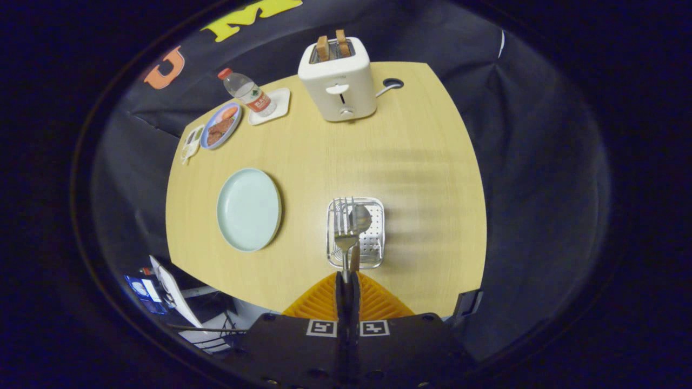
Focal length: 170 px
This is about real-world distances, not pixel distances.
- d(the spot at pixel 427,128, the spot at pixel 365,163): 17.7 cm
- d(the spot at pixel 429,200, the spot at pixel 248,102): 49.8 cm
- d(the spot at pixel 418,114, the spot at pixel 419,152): 12.2 cm
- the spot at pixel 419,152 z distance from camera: 33.2 cm
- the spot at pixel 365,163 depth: 34.5 cm
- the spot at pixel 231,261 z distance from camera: 34.8 cm
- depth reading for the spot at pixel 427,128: 33.8 cm
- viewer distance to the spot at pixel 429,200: 31.3 cm
